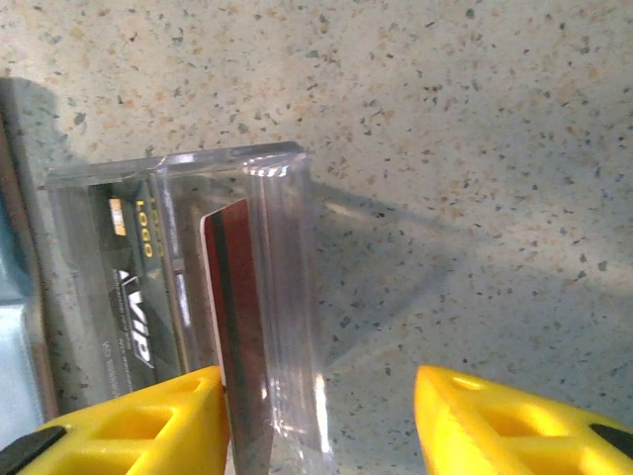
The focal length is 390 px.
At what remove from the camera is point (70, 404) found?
158mm

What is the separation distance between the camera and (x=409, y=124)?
14.1cm

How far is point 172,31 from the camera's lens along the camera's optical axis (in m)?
0.133

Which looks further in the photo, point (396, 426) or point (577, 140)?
point (396, 426)

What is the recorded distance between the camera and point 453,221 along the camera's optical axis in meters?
0.148

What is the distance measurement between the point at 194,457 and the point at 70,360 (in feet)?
0.386

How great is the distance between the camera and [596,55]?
13.9 centimetres

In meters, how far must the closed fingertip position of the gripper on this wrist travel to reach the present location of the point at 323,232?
0.067

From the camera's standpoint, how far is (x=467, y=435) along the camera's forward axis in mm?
62

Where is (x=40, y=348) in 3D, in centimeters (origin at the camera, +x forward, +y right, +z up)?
(14.4, -10.5, -4.0)

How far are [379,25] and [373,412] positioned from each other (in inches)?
5.92

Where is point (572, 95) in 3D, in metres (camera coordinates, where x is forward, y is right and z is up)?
(0.141, 0.094, 0.054)

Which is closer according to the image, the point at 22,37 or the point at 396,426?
the point at 22,37

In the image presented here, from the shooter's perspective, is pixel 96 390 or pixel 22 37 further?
pixel 96 390

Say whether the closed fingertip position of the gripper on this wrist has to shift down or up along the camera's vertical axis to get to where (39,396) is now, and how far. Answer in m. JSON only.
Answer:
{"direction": "down", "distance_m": 0.023}

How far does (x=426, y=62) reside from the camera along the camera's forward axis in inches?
5.42

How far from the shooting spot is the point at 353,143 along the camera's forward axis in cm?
14.2

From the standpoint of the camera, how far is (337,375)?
0.521 ft

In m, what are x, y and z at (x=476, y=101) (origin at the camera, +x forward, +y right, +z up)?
(0.141, 0.058, 0.051)

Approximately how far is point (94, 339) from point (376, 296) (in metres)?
0.113

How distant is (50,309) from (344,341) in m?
0.116

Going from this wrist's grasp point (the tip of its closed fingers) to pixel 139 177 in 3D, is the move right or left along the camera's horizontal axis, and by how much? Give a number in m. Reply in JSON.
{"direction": "left", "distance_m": 0.047}

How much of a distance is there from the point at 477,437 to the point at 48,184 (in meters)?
0.157

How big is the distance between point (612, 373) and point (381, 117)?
0.145 meters

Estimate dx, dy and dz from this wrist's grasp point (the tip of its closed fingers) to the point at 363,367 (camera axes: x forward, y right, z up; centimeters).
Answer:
(6.6, 1.7, -1.7)
